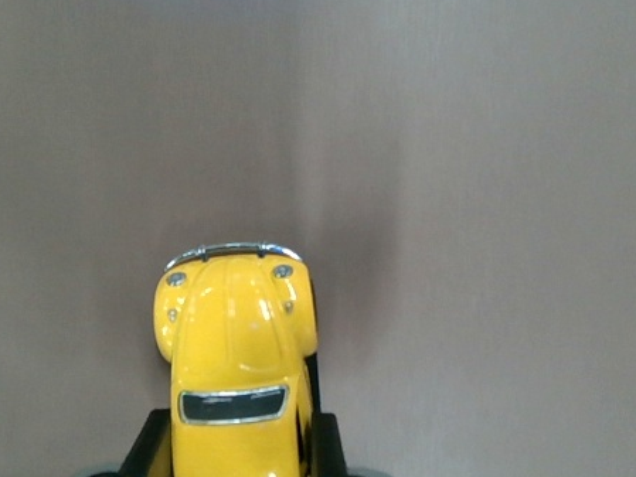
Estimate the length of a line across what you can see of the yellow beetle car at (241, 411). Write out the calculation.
Physical size ≈ 3.8 cm
Opposite edges: (172, 413), (312, 410)
Size in pixels = √((312 − 172)² + (413 − 410)²) = 140 px
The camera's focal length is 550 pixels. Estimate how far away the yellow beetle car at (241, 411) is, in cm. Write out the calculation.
Depth = focal length × physical size / size in pixels = 550 × 3.8 / 140 = 14.9 cm
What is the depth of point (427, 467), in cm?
17.8
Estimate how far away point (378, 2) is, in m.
0.163
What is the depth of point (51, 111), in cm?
16.9
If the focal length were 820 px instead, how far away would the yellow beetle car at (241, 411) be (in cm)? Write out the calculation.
Depth = focal length × physical size / size in pixels = 820 × 3.8 / 140 = 22.3 cm
